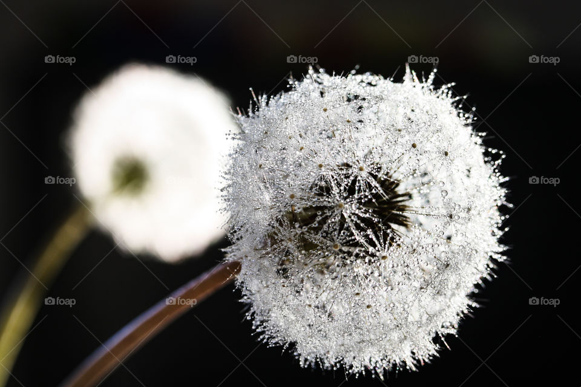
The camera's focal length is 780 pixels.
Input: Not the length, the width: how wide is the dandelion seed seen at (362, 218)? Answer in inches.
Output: 1.7 inches wide.
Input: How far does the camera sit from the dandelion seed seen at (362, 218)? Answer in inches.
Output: The dandelion seed seen at (362, 218) sits about 4.4 inches away.
